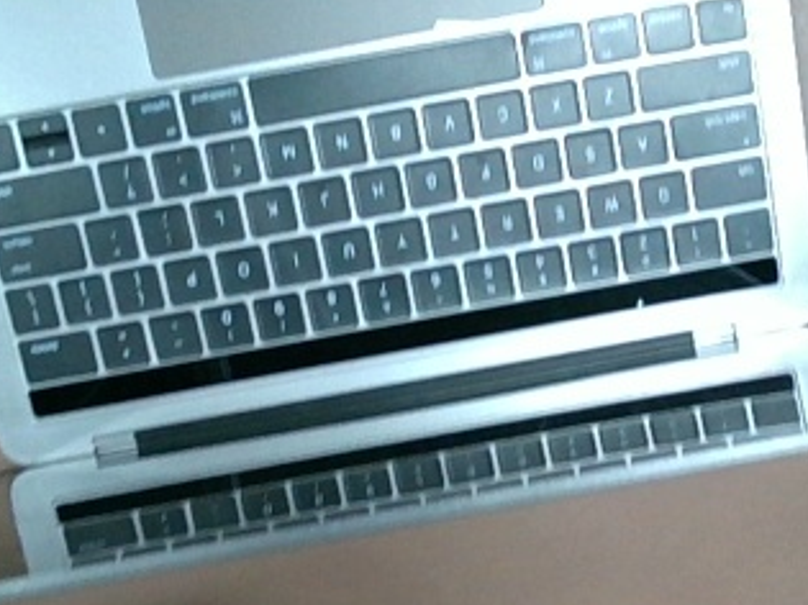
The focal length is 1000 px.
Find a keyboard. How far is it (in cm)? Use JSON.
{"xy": [355, 208], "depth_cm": 34.7}
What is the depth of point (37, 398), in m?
0.354
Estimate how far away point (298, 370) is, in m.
0.356
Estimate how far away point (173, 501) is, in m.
0.345
